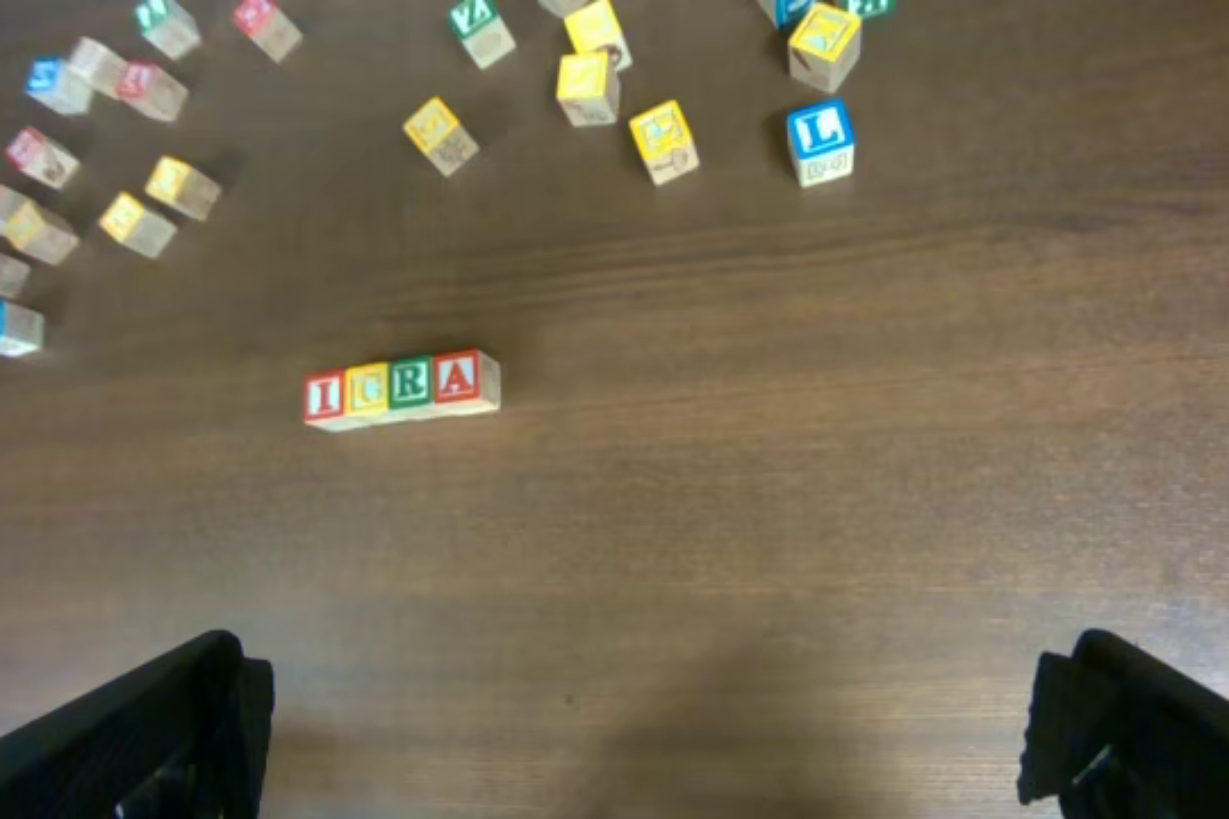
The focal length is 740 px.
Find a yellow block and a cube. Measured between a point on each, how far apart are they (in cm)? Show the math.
Yellow block: at (822, 37), depth ≈ 42.0 cm
Cube: at (588, 83), depth ≈ 45.8 cm
Offset across the image ≈ 13.6 cm
Depth offset = 45.8 − 42.0 = 3.8 cm
Straight-line distance = √(offset across the image² + depth offset²) = √(13.6² + 3.8²) = 14.1 cm
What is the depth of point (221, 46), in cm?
60.0
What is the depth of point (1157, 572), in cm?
34.5
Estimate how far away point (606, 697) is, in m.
0.402
